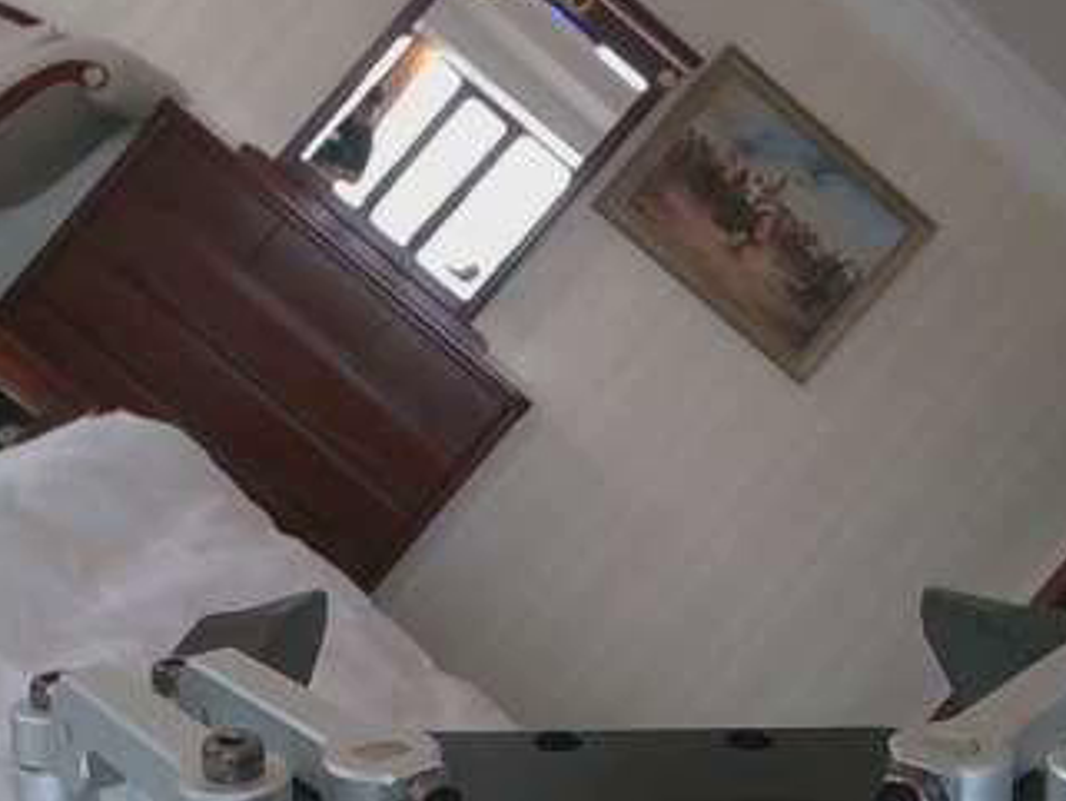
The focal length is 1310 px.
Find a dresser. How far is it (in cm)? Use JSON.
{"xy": [200, 297], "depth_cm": 322.4}
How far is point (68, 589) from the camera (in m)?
1.13
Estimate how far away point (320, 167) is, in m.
3.64
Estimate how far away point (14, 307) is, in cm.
319.5
